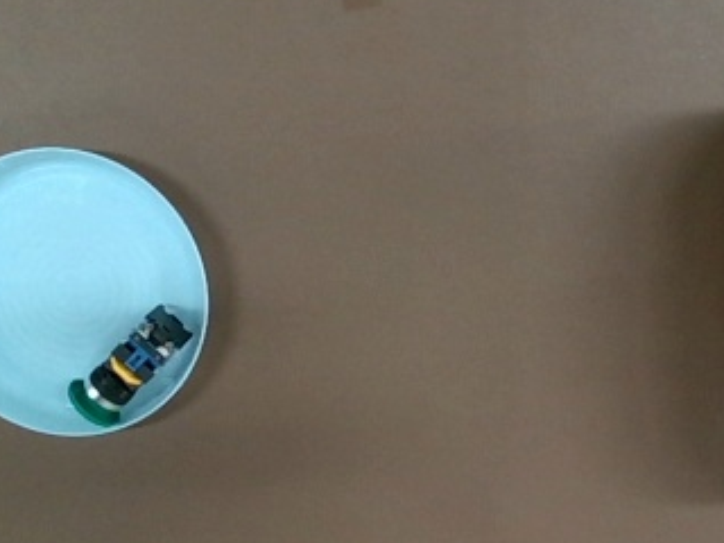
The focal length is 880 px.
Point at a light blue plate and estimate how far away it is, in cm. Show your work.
Pixel: (48, 252)
Edges: (63, 150), (63, 435)
Span in the image = 435 - 150 = 285 px
Actual span ≈ 18.3 cm
Depth = focal length * actual span / span in the image = 880 * 18.3 / 285 = 56.5 cm
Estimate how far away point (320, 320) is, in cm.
56.7
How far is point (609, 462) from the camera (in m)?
0.581
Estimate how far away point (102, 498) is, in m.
0.593
